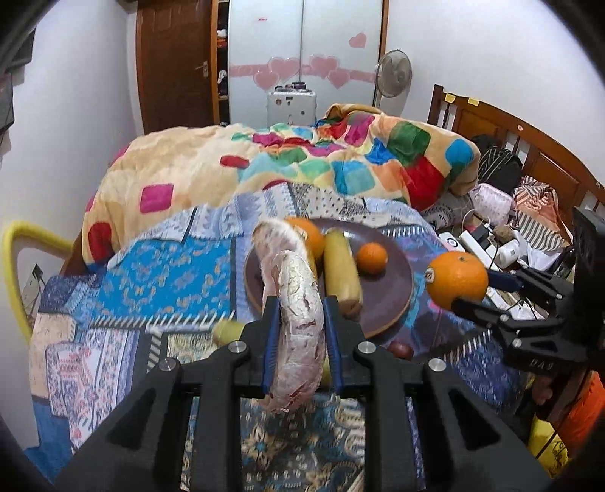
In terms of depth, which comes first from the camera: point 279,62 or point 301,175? point 301,175
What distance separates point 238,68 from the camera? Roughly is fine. approximately 1.5 m
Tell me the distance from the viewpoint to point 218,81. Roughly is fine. approximately 1.5 m
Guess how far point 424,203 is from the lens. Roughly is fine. approximately 0.6 m
